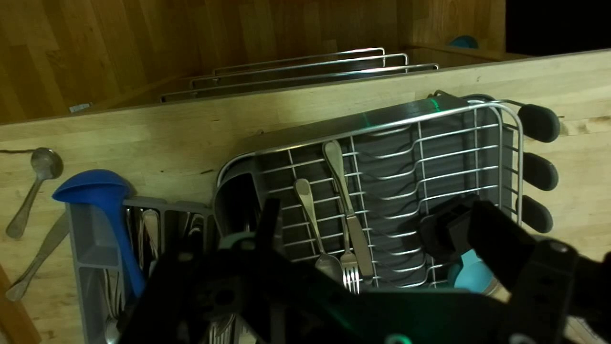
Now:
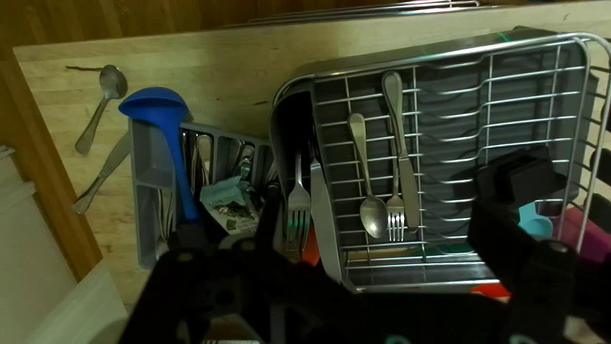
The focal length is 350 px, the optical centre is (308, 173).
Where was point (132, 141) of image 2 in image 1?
[71, 222]
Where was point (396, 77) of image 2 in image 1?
[335, 143]
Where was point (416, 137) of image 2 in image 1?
[360, 195]
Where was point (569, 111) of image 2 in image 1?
[492, 160]
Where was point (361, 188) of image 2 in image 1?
[313, 247]
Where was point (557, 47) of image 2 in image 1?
[473, 109]
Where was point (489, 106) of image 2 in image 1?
[422, 162]
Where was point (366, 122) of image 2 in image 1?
[312, 185]
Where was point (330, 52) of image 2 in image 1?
[271, 120]
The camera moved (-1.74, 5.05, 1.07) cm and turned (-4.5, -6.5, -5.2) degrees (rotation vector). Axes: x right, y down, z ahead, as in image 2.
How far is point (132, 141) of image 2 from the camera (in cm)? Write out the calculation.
Match in image 1: (71, 222)
Lens distortion: small
Without the rotation = (71, 222) rotated by (4.5, 6.5, 5.2) degrees = (124, 174)
Parallax in y = 174 − 141 = 33 px
Pixels from centre = 174 − 173 = 1 px
Depth = (focal length × move down − pixels from centre × move ahead) / parallax = (350 × 5.05 − 1 × 1.07) / 33 = (1767.5 − 1.07) / 33 = 1766.43 / 33 = 53.5 cm
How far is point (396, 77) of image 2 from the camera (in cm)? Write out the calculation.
Match in image 1: (335, 143)
Lens distortion: small
Without the rotation = (335, 143) rotated by (4.5, 6.5, 5.2) degrees = (380, 119)
Parallax in y = 119 − 77 = 42 px
Pixels from centre = 119 − 173 = -54 px
Depth = (focal length × move down − pixels from centre × move ahead) / parallax = (350 × 5.05 − (-54) × 1.07) / 42 = (1767.5 − (-57.78)) / 42 = 1825.28 / 42 = 43.5 cm
